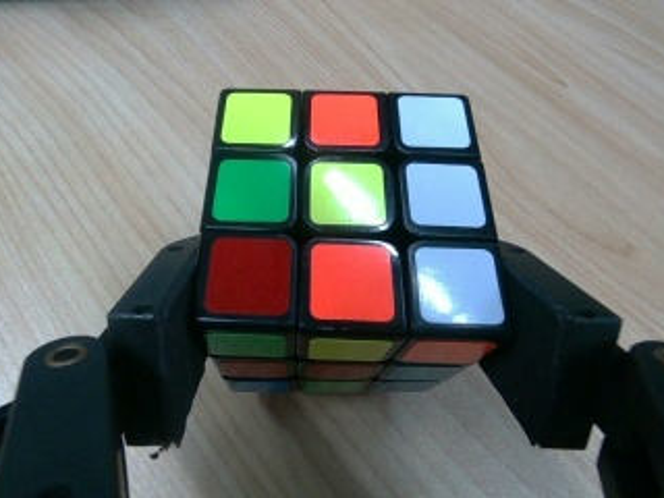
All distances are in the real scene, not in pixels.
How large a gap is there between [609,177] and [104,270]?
0.693 ft

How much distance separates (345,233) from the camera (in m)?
0.074

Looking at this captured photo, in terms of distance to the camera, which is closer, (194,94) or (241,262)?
(241,262)

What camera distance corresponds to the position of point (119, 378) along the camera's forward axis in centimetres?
6.0

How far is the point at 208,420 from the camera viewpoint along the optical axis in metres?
0.132

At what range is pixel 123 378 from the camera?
0.200 feet

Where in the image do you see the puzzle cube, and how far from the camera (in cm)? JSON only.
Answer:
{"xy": [349, 187], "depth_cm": 7.8}

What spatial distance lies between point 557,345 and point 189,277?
0.181 ft

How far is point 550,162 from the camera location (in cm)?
20.6

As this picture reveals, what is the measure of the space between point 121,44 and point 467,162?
188 millimetres

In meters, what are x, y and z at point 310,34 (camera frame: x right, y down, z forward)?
(-0.011, -0.107, 0.224)

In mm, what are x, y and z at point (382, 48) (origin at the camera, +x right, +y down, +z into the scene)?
(25, -100, 227)

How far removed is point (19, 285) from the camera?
0.462ft

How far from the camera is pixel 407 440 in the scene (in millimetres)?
139

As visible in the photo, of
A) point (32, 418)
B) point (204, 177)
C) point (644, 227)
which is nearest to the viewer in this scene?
point (32, 418)

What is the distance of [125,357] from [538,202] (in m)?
0.179

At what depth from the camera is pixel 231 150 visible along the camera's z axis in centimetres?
7.9

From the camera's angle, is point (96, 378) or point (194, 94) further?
point (194, 94)
